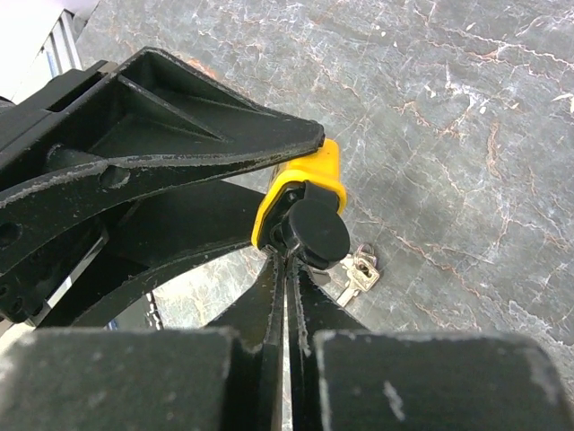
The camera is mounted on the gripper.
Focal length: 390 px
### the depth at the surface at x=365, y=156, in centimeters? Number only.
25.5

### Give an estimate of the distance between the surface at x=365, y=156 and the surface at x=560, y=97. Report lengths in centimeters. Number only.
10.8

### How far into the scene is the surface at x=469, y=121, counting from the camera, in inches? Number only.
8.6

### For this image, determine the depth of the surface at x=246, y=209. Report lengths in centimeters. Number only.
19.1

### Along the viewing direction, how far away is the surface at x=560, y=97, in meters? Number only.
0.195

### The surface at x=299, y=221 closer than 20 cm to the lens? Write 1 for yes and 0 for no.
1

